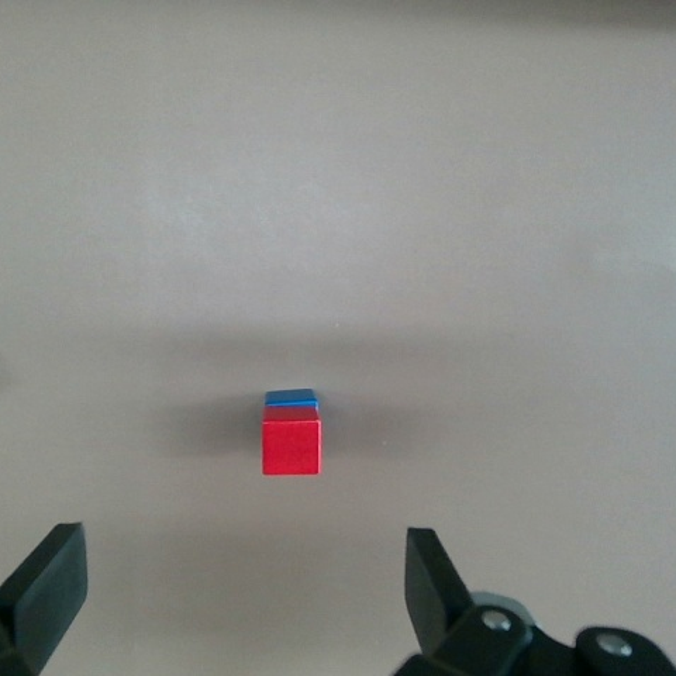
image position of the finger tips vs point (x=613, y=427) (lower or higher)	lower
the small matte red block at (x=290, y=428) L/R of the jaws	right
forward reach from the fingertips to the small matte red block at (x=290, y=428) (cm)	29.2
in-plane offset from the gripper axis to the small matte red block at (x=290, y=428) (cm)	1.7 right, 4.9 down
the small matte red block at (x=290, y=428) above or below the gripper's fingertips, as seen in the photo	above
